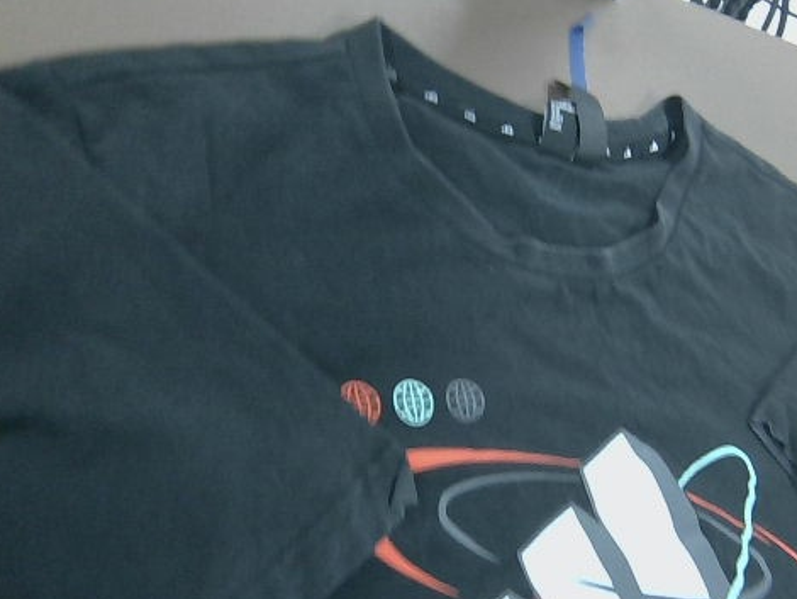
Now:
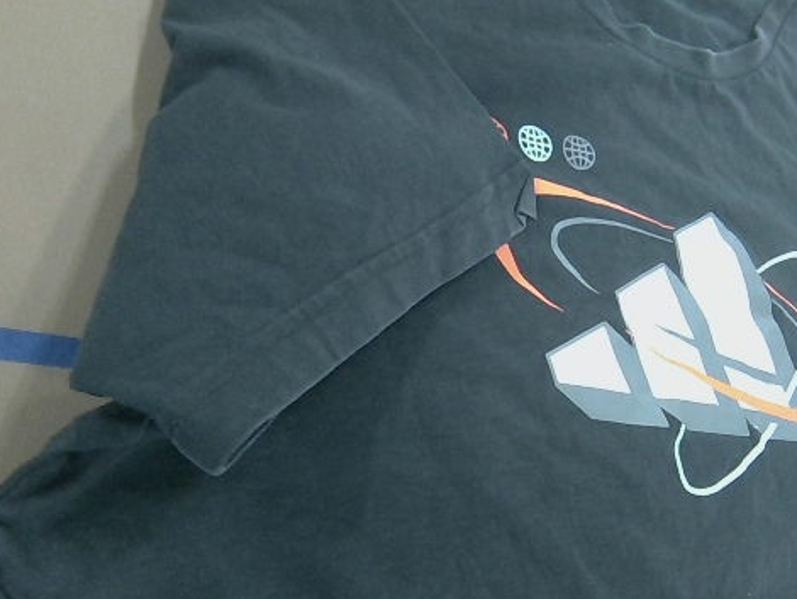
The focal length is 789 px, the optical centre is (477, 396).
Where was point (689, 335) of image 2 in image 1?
[607, 581]
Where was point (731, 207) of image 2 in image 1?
[644, 417]
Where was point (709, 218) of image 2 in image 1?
[620, 436]
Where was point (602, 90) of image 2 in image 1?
[487, 322]
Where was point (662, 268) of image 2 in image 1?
[570, 510]
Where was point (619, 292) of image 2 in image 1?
[522, 552]
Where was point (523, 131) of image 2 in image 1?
[398, 390]
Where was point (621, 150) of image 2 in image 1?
[513, 385]
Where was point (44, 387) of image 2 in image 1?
out of view
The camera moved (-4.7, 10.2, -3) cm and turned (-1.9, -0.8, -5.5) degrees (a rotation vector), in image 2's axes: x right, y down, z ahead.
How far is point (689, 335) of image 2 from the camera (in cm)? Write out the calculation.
In image 1: (607, 581)
Lens distortion: small
Corrected for the turn = (607, 581) rotated by (1.9, 0.8, 5.5) degrees = (600, 566)
Shift in y = 566 - 335 = 231 px
Pixels from centre = 566 - 396 = 170 px
Depth = (focal length · move down - pixels from centre · move ahead) / shift = (789 · 10.2 - 170 · (-3)) / 231 = (8047.8 - (-510)) / 231 = 8557.8 / 231 = 37.0 cm
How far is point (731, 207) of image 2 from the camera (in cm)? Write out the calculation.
In image 1: (644, 417)
Lens distortion: small
Corrected for the turn = (644, 417) rotated by (1.9, 0.8, 5.5) degrees = (654, 407)
Shift in y = 407 - 207 = 200 px
Pixels from centre = 407 - 396 = 11 px
Depth = (focal length · move down - pixels from centre · move ahead) / shift = (789 · 10.2 - 11 · (-3)) / 200 = (8047.8 - (-33)) / 200 = 8080.8 / 200 = 40.4 cm
